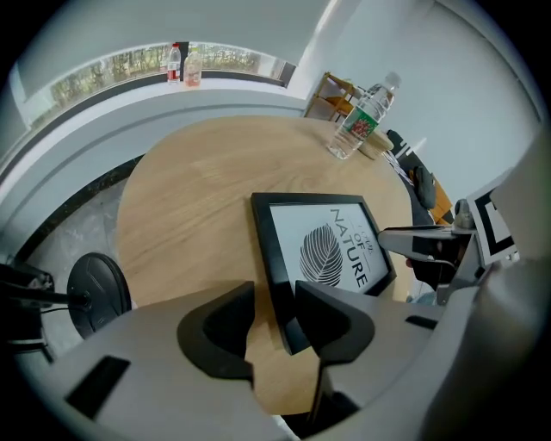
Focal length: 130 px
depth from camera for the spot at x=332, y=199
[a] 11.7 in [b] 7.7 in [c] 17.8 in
b

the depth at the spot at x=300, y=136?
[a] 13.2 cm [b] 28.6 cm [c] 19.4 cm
b

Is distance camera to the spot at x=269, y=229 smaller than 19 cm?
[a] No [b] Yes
b

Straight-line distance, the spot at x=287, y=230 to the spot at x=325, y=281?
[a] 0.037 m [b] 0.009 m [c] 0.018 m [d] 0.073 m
d

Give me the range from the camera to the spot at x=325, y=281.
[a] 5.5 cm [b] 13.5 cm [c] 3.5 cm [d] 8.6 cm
b

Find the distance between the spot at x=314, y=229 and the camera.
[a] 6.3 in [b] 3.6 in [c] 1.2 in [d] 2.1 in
a

